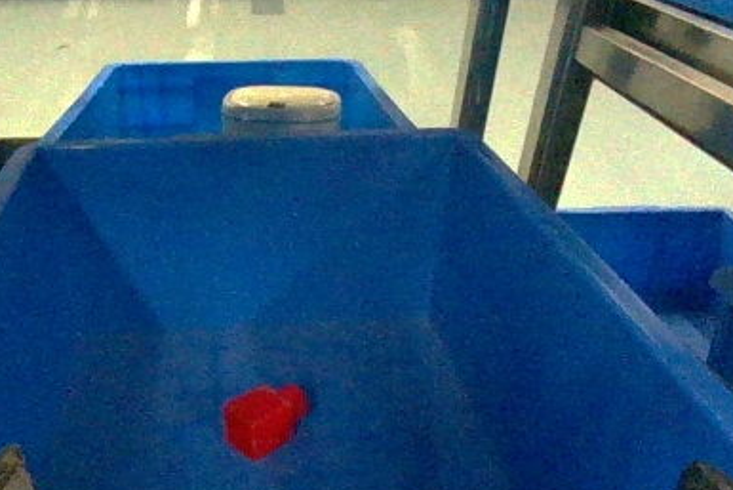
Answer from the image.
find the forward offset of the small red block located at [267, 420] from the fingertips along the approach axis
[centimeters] 33 cm
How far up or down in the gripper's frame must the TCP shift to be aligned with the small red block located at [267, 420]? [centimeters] 26 cm down
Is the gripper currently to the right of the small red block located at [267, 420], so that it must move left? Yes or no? Yes
